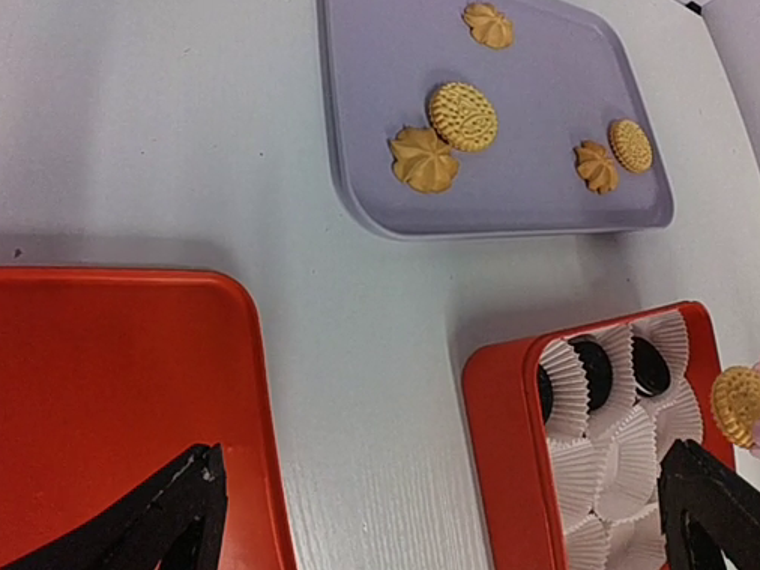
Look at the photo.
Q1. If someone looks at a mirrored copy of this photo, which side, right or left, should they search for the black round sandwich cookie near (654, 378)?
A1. Left.

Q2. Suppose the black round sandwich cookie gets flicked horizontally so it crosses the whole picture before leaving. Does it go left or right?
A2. Left.

